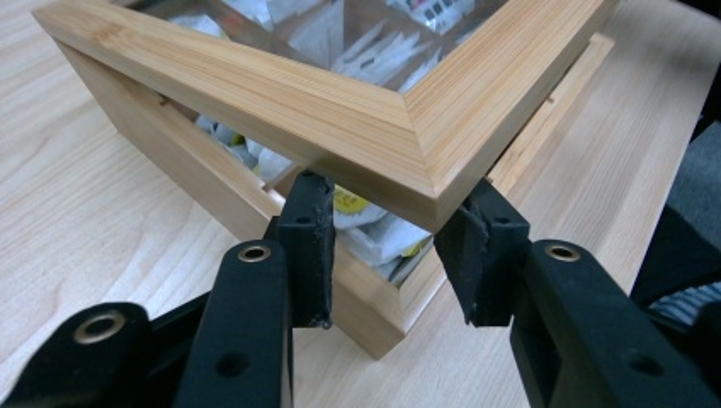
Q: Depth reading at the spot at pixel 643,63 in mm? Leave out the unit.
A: 346
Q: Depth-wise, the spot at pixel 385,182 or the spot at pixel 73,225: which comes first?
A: spot at pixel 385,182
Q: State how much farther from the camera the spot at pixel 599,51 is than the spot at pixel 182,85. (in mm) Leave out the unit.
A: 114
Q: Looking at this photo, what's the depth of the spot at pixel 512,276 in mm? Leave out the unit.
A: 81
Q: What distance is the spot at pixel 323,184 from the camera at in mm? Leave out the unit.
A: 94
